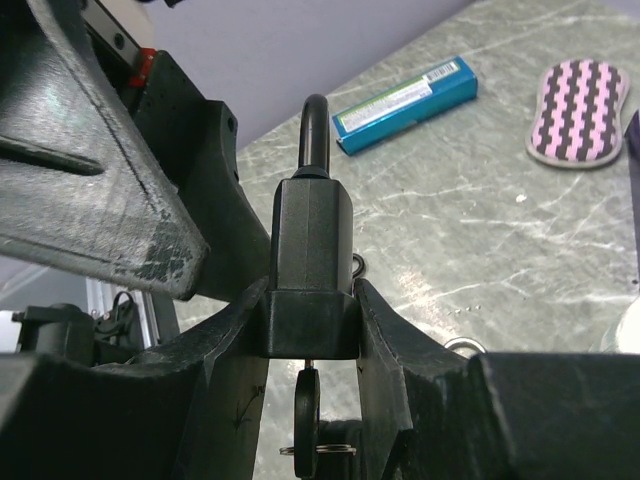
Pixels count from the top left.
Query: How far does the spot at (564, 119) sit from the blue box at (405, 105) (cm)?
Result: 18.3 centimeters
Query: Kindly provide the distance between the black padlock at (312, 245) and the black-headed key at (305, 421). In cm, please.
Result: 4.7 centimeters
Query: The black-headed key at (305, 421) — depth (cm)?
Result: 10.4 centimeters
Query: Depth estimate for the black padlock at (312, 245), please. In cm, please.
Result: 10.3 centimeters
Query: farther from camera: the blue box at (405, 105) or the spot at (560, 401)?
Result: the blue box at (405, 105)
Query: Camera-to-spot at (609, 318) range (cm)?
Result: 35.0 centimeters
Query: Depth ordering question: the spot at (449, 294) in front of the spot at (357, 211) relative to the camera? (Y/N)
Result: Y
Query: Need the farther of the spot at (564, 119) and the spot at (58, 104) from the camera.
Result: the spot at (564, 119)
